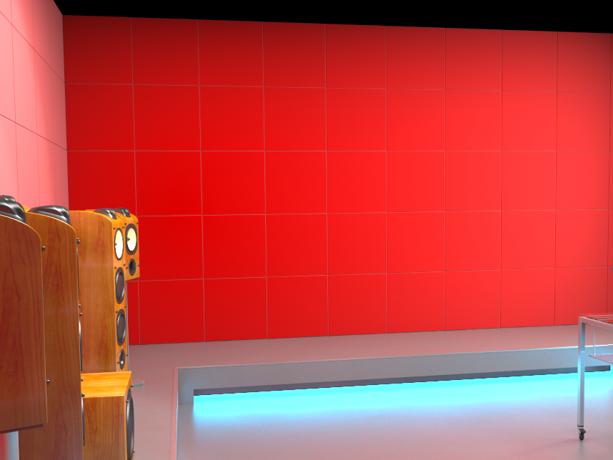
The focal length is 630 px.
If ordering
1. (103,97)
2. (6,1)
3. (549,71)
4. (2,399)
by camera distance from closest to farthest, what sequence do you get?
(2,399), (6,1), (103,97), (549,71)

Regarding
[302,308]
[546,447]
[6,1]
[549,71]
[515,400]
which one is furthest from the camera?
[549,71]

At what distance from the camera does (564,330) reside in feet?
17.5

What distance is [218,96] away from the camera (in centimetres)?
492

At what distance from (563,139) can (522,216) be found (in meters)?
0.75

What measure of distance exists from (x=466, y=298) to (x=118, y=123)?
3.16m

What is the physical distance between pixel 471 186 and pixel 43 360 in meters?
4.64

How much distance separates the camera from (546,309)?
552 cm

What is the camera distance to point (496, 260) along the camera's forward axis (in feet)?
17.8

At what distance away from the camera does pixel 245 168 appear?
4.98 m

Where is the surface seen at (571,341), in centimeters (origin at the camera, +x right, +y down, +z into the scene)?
(202, 85, 487)

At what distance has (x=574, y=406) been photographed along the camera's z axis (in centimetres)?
408

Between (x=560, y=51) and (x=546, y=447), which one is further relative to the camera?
(x=560, y=51)

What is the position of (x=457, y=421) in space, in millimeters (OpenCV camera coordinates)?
(907, 1148, 3811)

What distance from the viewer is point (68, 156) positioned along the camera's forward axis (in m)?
4.72

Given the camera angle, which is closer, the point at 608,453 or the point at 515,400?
the point at 608,453

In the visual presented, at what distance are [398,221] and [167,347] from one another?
2101 millimetres

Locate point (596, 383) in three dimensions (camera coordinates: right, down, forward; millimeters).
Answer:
(2082, 1108, 4607)

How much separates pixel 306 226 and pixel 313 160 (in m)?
0.53

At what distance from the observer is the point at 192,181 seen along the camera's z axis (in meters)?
4.90

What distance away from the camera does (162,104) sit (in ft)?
15.9

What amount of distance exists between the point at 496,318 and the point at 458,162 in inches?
53.6

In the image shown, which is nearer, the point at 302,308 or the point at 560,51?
the point at 302,308
